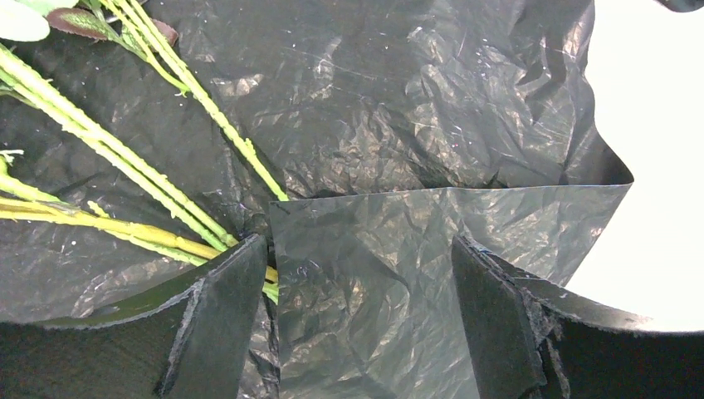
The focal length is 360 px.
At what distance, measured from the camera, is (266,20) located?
21.9 centimetres

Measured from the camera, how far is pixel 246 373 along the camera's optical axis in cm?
20.4

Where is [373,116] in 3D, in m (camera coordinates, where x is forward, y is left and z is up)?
(0.226, -0.010, 0.052)

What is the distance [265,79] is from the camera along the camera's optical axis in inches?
8.51

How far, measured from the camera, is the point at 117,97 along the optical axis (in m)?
0.200

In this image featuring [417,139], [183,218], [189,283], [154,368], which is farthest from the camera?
[417,139]

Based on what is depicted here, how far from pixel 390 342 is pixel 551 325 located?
12.3 cm

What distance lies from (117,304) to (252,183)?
0.132m

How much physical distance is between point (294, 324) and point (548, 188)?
165 mm

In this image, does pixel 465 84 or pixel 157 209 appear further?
pixel 465 84

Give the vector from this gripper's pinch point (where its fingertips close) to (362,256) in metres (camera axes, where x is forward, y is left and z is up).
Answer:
(0.027, -0.002, -0.009)

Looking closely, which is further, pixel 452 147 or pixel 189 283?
pixel 452 147

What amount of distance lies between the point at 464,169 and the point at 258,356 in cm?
17.2

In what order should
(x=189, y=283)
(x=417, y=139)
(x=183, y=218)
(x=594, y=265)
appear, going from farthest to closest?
1. (x=594, y=265)
2. (x=417, y=139)
3. (x=183, y=218)
4. (x=189, y=283)

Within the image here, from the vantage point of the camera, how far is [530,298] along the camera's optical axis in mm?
85

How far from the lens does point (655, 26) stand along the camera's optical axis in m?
0.280

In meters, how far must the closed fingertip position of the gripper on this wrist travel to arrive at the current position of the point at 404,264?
0.050

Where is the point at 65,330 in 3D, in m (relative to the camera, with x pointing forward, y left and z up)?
(0.050, 0.041, -0.018)

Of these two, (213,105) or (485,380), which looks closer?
(485,380)

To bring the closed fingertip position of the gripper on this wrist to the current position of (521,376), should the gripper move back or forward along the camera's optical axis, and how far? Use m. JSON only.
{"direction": "back", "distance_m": 0.063}

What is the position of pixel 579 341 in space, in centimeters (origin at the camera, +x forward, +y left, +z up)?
(6.4, -4.0, -2.5)

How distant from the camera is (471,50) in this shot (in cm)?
24.1

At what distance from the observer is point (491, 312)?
106 millimetres

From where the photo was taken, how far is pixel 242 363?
123 millimetres

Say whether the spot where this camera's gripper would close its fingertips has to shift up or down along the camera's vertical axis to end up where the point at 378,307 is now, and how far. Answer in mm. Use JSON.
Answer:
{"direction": "down", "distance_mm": 35}

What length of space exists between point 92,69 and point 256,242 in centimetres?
15.3

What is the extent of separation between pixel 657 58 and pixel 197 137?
1.129 ft
